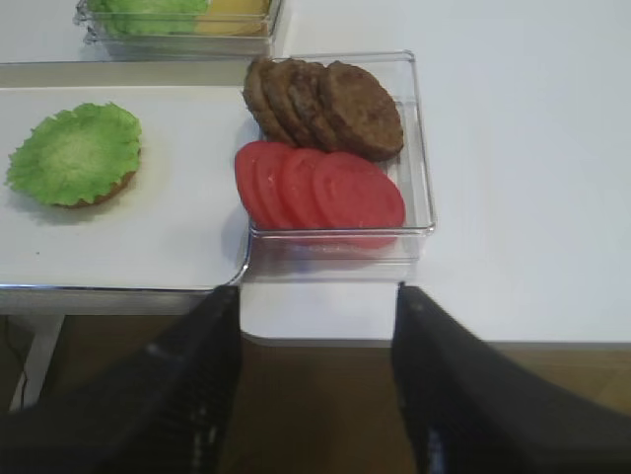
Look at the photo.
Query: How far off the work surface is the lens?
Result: Around 33.3 cm
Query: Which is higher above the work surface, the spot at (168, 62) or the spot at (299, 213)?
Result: The spot at (299, 213)
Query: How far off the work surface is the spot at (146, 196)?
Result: Around 0.0 cm
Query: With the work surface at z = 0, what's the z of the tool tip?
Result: Around 21.7 cm
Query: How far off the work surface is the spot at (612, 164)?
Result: Around 0.0 cm
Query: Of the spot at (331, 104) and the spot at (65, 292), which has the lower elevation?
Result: The spot at (65, 292)
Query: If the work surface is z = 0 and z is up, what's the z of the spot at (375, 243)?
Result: Around 2.0 cm
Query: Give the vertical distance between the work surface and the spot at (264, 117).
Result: Around 6.3 cm
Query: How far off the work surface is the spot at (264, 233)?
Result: Around 4.7 cm
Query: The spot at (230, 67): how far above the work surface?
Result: Around 1.8 cm
